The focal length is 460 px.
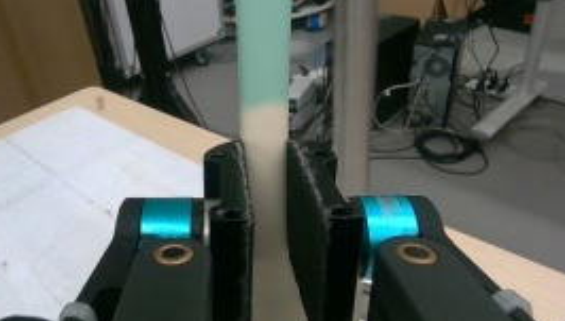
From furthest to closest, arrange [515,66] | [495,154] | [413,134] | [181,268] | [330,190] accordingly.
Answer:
1. [515,66]
2. [413,134]
3. [495,154]
4. [330,190]
5. [181,268]

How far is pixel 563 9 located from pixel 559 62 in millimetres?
695

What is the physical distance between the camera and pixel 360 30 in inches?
8.31

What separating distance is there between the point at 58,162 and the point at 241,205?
2.011 ft

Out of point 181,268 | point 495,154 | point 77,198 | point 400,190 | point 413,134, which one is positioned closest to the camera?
point 181,268

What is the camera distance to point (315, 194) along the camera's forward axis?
0.272 feet

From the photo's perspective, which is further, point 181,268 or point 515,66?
point 515,66

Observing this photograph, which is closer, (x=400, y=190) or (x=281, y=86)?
(x=281, y=86)

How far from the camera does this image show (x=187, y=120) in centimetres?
164.1

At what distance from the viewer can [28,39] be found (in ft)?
6.052

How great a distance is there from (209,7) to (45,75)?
0.999 meters

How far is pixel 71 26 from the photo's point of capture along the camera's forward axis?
6.451 feet

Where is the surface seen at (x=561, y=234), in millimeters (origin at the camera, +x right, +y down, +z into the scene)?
(747, 202, 1360)

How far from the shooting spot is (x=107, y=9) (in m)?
1.999

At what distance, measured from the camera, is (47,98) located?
78.27 inches

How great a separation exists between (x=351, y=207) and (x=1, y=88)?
2.145 meters

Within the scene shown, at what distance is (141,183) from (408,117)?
148.8cm

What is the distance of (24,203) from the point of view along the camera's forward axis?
1.749ft

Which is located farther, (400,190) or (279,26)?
(400,190)

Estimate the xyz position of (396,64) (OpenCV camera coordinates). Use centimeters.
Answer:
(42.7, -36.7, 185.1)

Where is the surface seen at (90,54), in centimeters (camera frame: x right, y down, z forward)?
(-90.5, -50.2, 207.4)

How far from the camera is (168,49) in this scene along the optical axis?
1.763 m

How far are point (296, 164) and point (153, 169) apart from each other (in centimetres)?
51.3
